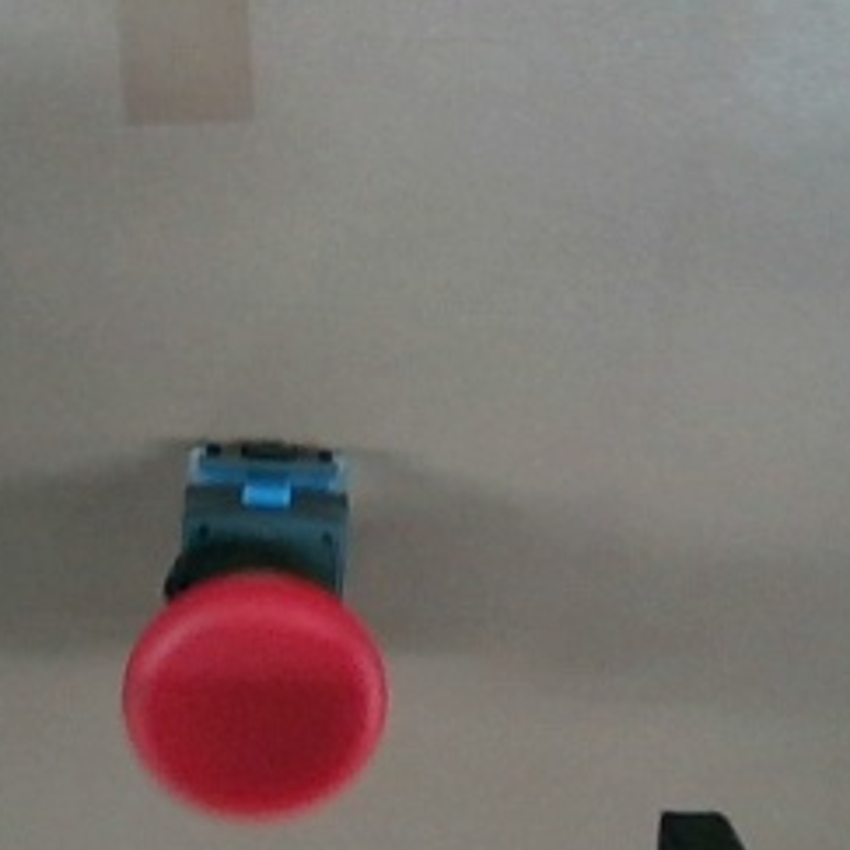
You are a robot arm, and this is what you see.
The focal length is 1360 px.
width of the red cap seen at <257, 680> in scene	3.7 centimetres
